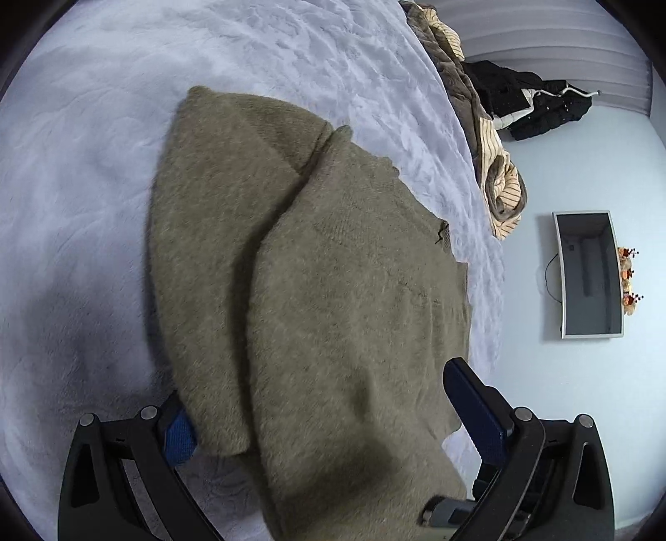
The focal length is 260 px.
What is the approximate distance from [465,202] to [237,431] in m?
0.486

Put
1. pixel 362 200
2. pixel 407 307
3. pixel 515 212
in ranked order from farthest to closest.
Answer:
pixel 515 212 → pixel 407 307 → pixel 362 200

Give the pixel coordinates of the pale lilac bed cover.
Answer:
(83,208)

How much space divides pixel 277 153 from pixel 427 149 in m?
0.288

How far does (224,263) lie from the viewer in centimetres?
11.1

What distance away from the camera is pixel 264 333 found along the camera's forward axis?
0.113 metres

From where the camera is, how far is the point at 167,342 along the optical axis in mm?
84

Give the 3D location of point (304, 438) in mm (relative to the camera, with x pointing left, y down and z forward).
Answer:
(14, 71, 104)

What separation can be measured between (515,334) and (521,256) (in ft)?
1.530

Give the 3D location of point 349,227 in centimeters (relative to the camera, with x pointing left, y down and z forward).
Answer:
(-1.0, -3.9, 17.6)

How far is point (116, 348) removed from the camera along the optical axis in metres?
0.077

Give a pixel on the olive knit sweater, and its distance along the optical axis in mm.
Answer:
(333, 291), 155 mm

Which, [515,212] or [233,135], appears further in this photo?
[515,212]

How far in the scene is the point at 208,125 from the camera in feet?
0.306

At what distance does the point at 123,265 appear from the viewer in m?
0.082

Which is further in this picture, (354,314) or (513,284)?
(513,284)

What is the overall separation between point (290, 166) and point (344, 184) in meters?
0.050

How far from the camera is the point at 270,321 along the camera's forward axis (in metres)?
0.117

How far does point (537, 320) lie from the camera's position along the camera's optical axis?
1.123m
